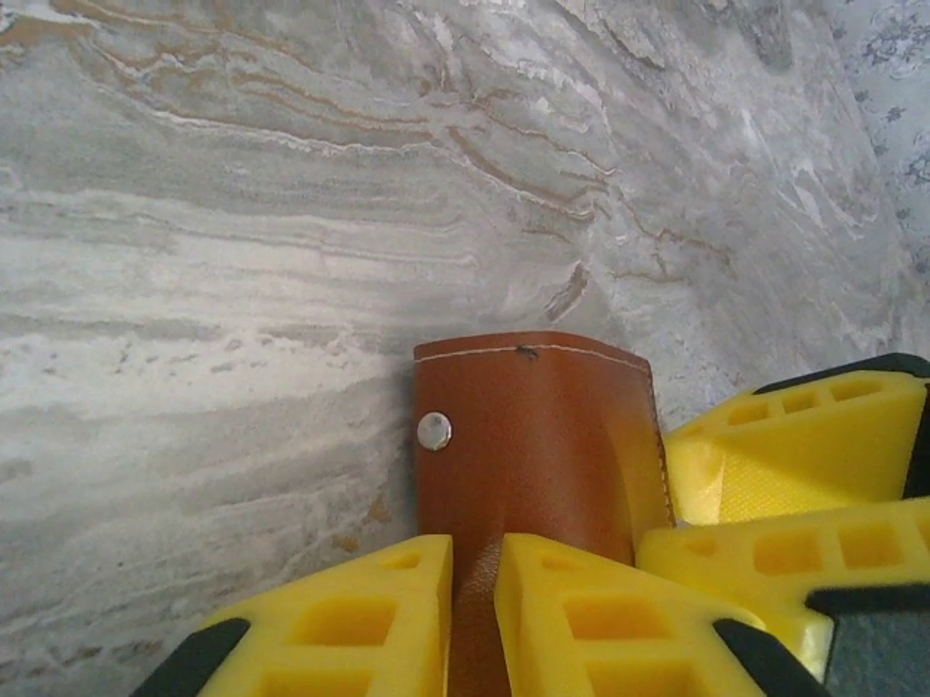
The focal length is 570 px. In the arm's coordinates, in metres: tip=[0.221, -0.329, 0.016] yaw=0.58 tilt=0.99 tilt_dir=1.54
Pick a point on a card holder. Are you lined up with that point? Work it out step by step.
Card holder: pixel (538, 436)
Going straight down, the gripper lands at: (480, 563)
Error right in the image ≈ 0.006 m
Error up in the image ≈ 0.021 m
Image right, in the arm's axes = (cos(yaw), sin(yaw)) = (cos(0.58), sin(0.58)) = (0.836, 0.548)
Image up, in the arm's axes = (-sin(yaw), cos(yaw)) = (-0.548, 0.836)
Move = error right × image right + error up × image up = 0.006 × (0.836, 0.548) + 0.021 × (-0.548, 0.836) = (-0.006, 0.021) m
Goal = tip + move = (0.221, -0.329) + (-0.006, 0.021) = (0.215, -0.308) m
Distance to move = √((-0.006)² + 0.021²) = 0.022 m
Lined up (within 0.02 m)? 0.022 ≥ 0.02, so no
